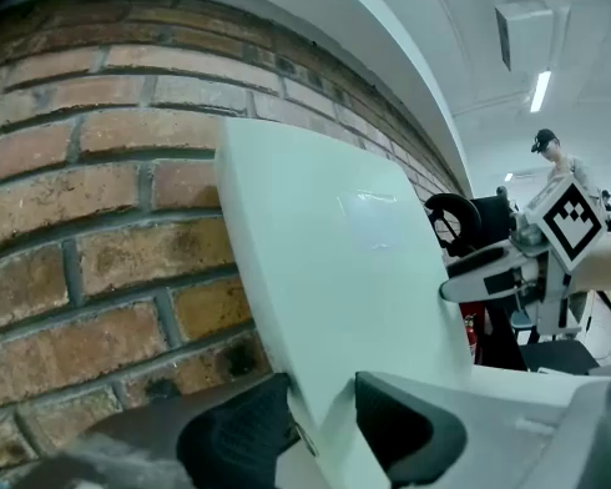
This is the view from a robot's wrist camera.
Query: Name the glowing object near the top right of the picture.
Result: a ceiling light
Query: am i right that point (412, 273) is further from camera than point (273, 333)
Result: Yes.
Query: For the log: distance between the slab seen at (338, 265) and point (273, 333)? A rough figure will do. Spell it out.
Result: Five centimetres.
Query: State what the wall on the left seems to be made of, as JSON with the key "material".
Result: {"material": "brick"}
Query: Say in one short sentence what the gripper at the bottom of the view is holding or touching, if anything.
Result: The gripper has a pale, flat panel between its black fingers.
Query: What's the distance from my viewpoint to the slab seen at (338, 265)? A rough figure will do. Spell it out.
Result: Eleven centimetres.
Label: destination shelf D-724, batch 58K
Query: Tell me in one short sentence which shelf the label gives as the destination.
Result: The label gives shelf D-724 as the destination.
